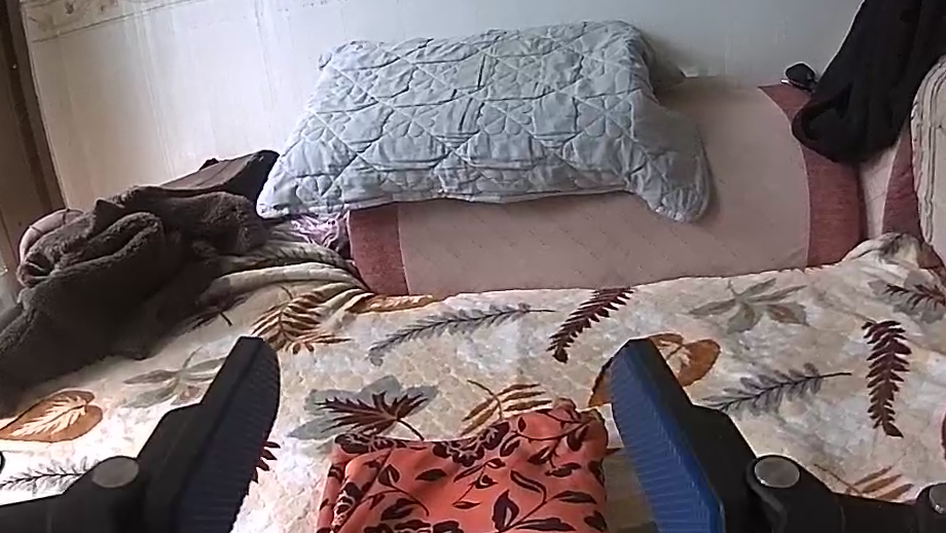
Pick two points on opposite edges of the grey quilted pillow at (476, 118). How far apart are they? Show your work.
Real span ≈ 58.7 cm
Edges: (302, 117), (692, 121)
Apparent span = √((692 - 302)² + (121 - 117)²) = 390 px
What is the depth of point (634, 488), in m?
0.494
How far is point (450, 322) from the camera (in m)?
0.814
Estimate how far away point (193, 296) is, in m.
0.887
